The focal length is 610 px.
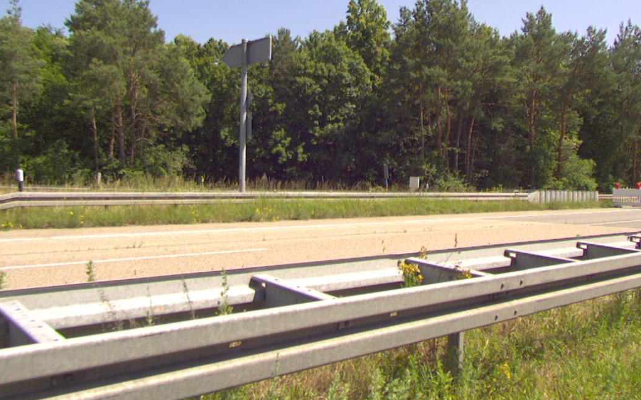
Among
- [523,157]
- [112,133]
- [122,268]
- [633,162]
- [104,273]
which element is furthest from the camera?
[633,162]

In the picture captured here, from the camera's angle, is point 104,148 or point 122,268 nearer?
point 122,268

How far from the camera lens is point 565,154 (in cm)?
5223

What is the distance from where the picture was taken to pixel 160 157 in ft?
152

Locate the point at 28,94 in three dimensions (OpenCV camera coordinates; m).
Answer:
(-22.05, -7.69, 45.02)

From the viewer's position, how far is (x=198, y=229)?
13783 mm

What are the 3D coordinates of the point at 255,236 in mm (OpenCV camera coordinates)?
(-1297, 694, 12109)

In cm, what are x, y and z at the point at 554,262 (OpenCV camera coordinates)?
(188, 48, 499)

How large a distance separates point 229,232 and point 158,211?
329 cm

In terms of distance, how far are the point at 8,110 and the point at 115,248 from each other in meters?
46.2

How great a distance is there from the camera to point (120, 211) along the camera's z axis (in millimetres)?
15200

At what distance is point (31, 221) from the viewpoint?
13304 mm

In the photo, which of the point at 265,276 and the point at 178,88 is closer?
the point at 265,276

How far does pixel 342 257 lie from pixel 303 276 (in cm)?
190

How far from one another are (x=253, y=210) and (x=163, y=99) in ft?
86.4

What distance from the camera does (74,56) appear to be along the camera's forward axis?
38.6 m

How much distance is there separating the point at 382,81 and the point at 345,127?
6377 mm

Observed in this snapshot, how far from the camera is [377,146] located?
49342mm

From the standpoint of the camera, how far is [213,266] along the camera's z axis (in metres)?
7.72

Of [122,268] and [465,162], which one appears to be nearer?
[122,268]

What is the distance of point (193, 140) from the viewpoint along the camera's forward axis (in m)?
55.2

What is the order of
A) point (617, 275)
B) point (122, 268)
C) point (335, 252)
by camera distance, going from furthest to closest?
1. point (335, 252)
2. point (122, 268)
3. point (617, 275)

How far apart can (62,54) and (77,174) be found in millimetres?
7541
